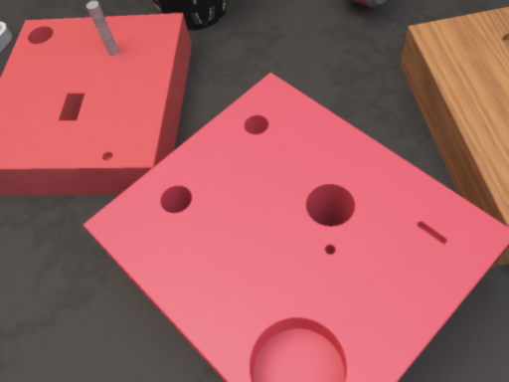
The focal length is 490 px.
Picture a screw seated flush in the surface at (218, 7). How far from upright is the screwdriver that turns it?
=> 78°.
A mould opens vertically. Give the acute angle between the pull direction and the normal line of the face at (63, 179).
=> 90°.
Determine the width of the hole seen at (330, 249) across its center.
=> 0.6cm.
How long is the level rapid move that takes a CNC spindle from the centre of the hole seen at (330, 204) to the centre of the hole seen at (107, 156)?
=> 15.5cm.
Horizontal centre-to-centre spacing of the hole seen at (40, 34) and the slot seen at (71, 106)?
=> 9.1cm.
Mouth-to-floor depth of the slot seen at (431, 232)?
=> 0.7cm.
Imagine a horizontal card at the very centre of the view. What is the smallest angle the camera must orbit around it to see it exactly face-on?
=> 32°.
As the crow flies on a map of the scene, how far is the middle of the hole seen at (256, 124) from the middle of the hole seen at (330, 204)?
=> 7.1cm.
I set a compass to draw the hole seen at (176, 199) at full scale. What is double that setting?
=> 1.8cm.
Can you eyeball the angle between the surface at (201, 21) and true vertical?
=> 13°.
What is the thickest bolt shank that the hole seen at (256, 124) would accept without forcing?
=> 1.5cm.
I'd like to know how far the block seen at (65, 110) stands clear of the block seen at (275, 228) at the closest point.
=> 1.9cm.
